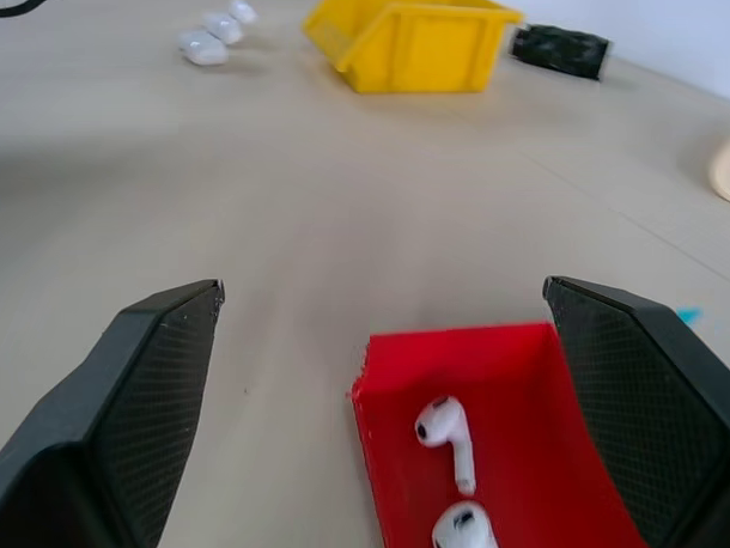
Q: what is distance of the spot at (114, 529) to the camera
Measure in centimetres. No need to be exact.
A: 6 cm
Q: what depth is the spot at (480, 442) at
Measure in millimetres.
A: 178 mm
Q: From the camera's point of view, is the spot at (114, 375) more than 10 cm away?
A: no
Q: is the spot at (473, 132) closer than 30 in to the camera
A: yes
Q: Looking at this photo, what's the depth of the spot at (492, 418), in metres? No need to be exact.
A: 0.19 m
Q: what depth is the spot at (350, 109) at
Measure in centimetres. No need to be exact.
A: 41 cm
